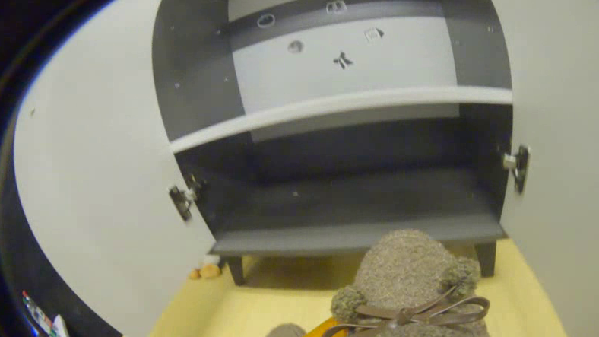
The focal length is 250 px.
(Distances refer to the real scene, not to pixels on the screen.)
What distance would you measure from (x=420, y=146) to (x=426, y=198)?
0.200 m

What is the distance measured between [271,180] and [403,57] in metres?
0.461

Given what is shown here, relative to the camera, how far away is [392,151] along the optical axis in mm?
538

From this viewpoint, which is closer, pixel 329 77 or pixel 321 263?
pixel 321 263

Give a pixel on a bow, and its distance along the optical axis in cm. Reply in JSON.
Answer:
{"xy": [401, 319], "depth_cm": 7.9}

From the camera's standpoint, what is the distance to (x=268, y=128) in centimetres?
60.2

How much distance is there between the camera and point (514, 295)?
0.704 ft

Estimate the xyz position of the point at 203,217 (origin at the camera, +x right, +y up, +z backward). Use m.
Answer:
(-0.171, -0.087, -0.394)

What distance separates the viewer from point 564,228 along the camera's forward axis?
108 millimetres

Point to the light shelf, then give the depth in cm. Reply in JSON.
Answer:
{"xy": [342, 108], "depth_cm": 24.8}

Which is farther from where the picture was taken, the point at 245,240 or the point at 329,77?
the point at 329,77

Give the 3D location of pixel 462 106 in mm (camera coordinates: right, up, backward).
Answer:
(325, 170, -416)

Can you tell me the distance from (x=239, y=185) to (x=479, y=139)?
490 millimetres

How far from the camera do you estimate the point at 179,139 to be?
343 millimetres

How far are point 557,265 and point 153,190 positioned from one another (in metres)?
0.488

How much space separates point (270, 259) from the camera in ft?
1.648

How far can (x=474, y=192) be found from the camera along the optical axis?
343mm

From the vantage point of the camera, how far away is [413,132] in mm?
509
